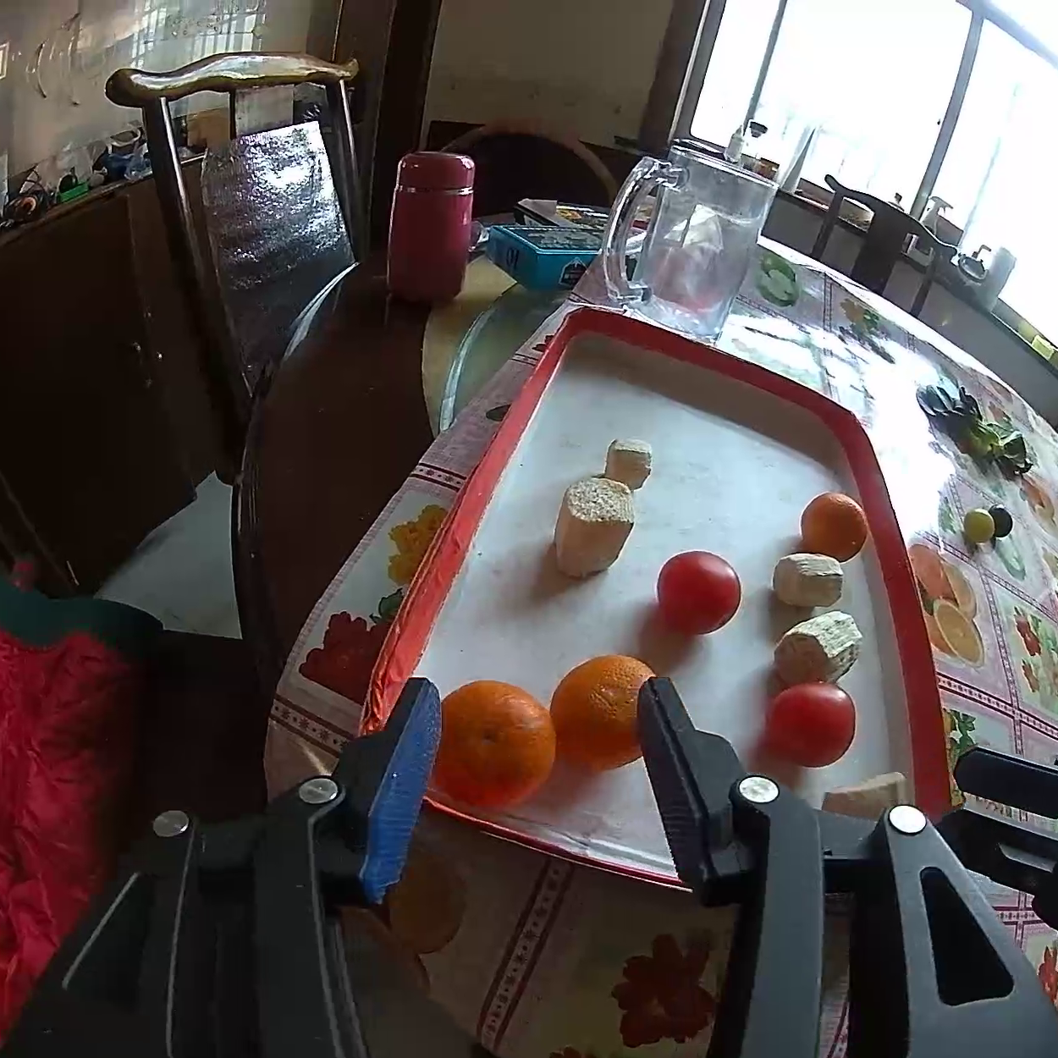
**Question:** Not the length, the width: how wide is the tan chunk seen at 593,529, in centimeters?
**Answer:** 2.7cm

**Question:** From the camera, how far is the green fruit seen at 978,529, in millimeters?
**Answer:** 285mm

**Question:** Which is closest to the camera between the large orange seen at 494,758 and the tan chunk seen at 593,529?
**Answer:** the large orange

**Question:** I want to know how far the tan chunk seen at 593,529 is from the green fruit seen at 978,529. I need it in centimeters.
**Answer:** 32.4cm

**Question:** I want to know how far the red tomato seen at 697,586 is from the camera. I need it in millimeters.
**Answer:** 181mm

